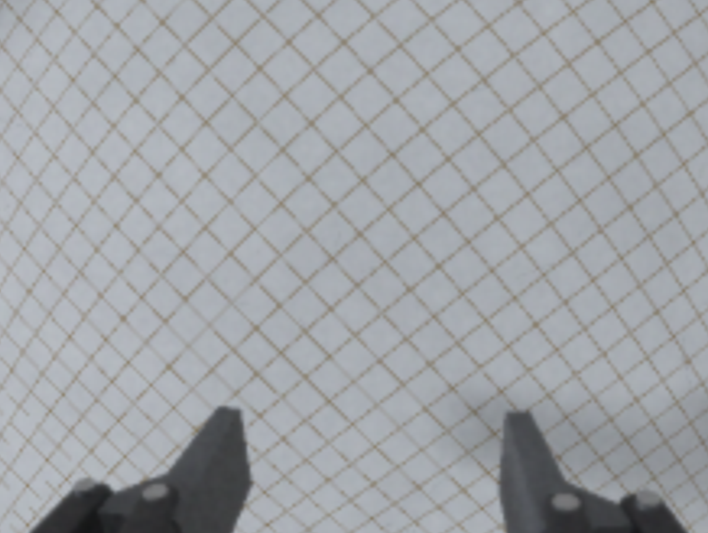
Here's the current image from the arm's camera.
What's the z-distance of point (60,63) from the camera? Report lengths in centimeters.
Its depth is about 14.2 cm.
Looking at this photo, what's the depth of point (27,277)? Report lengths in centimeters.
Roughly 15.9 cm from the viewpoint.
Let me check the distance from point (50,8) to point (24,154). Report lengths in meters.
About 0.042 m apart.
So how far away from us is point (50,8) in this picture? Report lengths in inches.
It's 5.4 in away.
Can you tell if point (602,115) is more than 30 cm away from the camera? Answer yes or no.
No
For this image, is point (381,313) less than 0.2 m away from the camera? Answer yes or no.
Yes
